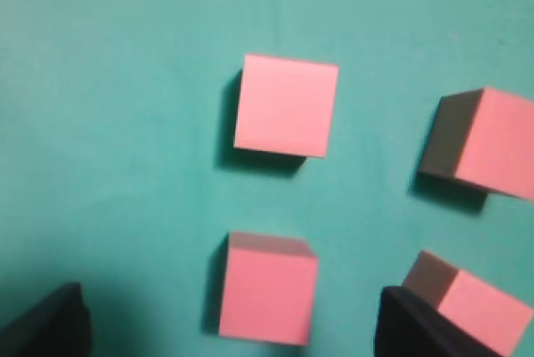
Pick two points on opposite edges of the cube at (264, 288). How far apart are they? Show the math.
Physical span: about 3.0 cm
Endpoints: (224, 283), (313, 294)
Apparent span = sqrt((313 - 224)^2 + (294 - 283)^2) = 90 px
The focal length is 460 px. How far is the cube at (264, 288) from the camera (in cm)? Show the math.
Distance from the camera = focal length * physical span / apparent span = 460 * 3.0 / 90 = 15.3 cm
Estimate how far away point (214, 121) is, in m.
0.178
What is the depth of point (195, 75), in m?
0.176
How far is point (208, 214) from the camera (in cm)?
18.2
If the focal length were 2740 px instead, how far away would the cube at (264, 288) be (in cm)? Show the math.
Distance from the camera = focal length * physical span / apparent span = 2740 * 3.0 / 90 = 91.3 cm
